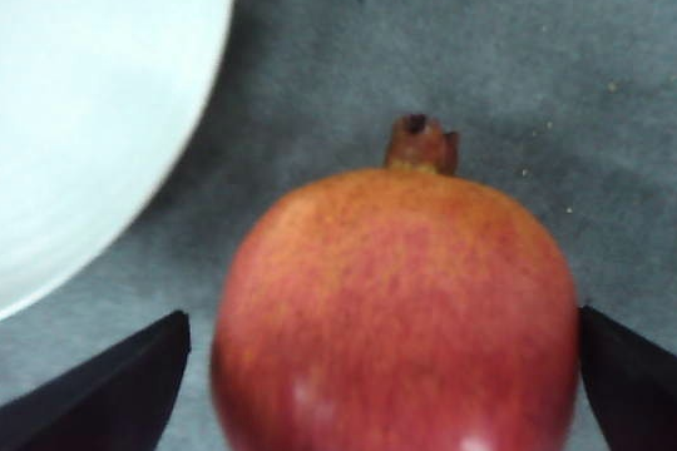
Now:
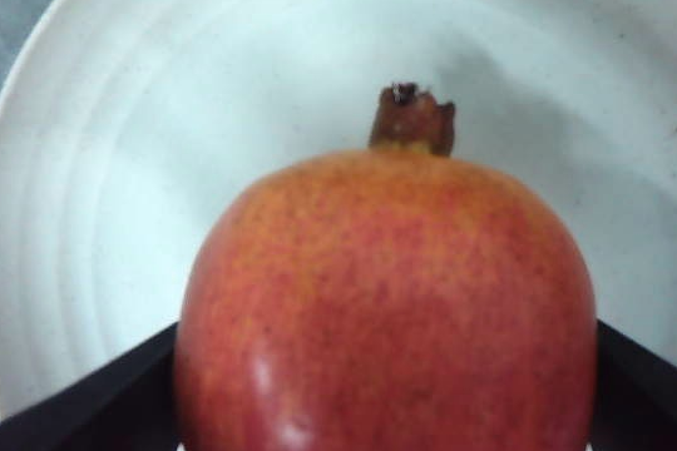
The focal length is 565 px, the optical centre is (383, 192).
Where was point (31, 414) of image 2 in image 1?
on the gripper
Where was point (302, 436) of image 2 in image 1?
moved
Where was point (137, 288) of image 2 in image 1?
out of view
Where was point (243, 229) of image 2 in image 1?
moved
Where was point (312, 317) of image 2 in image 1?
moved
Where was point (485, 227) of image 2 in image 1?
moved
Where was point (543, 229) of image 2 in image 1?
moved
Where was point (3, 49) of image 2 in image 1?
out of view
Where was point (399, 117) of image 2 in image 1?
moved
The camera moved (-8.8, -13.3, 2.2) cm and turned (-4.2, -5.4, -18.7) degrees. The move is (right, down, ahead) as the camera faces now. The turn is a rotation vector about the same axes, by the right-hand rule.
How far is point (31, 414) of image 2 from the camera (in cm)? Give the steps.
Same point in image 1: it moves with the camera, so can't triangulate
Estimated depth ≈ 8.2 cm
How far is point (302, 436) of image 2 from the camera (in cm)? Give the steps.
Same point in image 1: it moved, so can't triangulate
Estimated depth ≈ 7.3 cm
